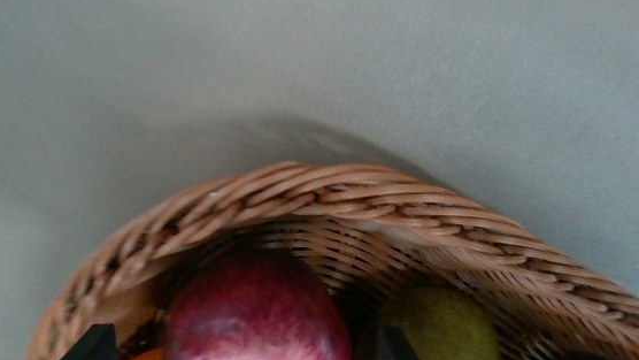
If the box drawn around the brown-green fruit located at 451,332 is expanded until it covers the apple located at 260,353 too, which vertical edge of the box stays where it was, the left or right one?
right
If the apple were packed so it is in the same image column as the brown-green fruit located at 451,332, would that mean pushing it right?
yes
